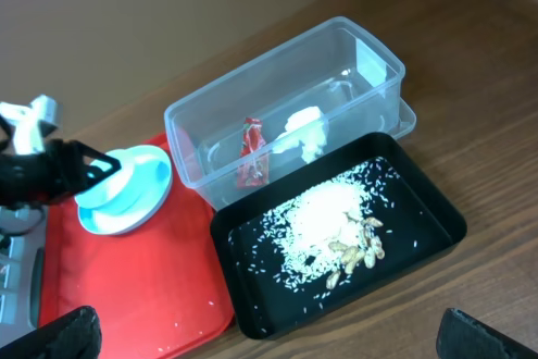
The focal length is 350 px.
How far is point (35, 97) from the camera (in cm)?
72.5
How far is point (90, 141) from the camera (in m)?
0.75
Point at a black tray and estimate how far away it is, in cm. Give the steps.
Pixel: (422, 218)
Endpoints: (227, 283), (431, 182)
Span in pixels = sqrt((431 - 227)^2 + (283 - 182)^2) = 228 px
True span ≈ 26.9 cm
Depth = focal length * true span / span in pixels = 350 * 26.9 / 228 = 41.3 cm
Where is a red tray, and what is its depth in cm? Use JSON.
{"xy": [145, 275], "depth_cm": 50.8}
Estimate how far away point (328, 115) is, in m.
0.43
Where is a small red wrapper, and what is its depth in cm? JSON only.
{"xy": [253, 172], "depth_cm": 46.0}
